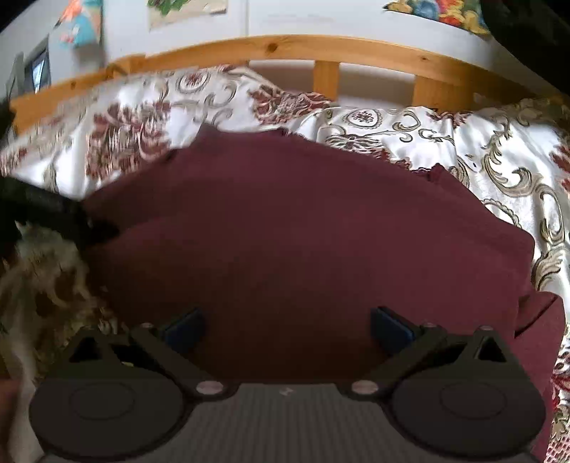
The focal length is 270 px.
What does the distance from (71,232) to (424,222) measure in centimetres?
28.5

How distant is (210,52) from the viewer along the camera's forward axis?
1.397 feet

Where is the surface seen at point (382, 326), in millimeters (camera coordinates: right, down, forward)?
(44, 38, 116)

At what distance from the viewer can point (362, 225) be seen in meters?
0.199

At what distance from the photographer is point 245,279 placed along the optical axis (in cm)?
15.8

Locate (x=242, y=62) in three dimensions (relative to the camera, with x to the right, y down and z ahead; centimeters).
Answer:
(-9.2, -37.0, 42.8)

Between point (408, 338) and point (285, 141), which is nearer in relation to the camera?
point (408, 338)

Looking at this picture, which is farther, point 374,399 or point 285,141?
point 285,141

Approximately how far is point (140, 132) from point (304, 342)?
0.384 m

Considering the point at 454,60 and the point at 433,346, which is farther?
the point at 454,60

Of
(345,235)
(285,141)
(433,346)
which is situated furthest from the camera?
(285,141)

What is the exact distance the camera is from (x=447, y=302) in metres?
0.143

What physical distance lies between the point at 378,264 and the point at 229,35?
595 millimetres

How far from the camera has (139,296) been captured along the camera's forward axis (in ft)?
0.495

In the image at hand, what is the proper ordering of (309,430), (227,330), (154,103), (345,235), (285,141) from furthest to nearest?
(154,103), (285,141), (345,235), (227,330), (309,430)

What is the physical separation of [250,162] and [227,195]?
0.072m

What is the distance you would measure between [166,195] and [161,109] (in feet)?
0.808

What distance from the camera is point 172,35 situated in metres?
0.457

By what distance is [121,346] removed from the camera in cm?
7.0

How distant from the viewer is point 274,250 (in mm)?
173

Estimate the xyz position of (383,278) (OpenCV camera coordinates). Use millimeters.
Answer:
(60, 20, 159)

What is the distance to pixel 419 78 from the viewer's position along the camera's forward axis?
358mm

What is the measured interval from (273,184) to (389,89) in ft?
1.190
